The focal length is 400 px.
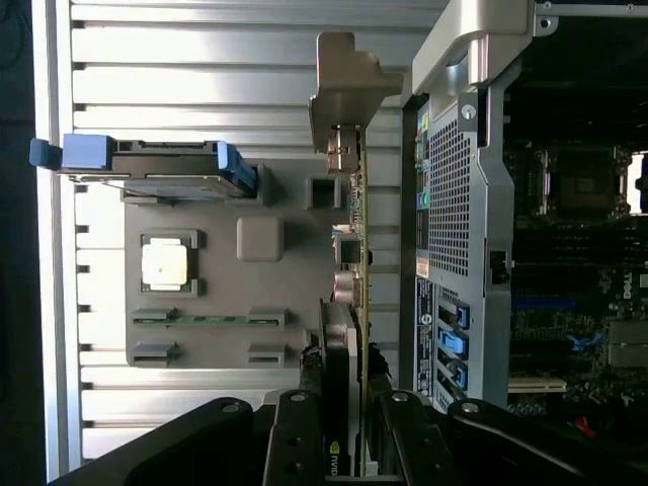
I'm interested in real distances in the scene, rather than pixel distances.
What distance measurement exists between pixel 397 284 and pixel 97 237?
0.305 m

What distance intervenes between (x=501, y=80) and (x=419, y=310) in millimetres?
221

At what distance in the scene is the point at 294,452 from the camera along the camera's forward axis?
0.080 meters

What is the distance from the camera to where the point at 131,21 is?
388 millimetres

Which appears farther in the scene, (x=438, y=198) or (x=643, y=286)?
(x=643, y=286)

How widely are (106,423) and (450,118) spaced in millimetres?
434

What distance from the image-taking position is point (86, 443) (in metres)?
0.406

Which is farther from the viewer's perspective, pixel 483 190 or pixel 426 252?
pixel 426 252

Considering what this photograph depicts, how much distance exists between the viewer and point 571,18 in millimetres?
236

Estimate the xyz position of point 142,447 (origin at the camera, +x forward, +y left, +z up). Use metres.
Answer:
(0.082, 0.038, -0.041)

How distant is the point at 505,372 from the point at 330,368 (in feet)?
0.516

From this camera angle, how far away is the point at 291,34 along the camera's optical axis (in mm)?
391

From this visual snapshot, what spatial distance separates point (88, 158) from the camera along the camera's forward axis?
0.774ft

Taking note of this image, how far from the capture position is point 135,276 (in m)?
0.390

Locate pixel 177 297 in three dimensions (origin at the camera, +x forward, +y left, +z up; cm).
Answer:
(38.5, 14.1, -4.8)

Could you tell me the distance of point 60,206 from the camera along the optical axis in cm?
39.8

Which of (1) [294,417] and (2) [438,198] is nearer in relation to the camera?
(1) [294,417]
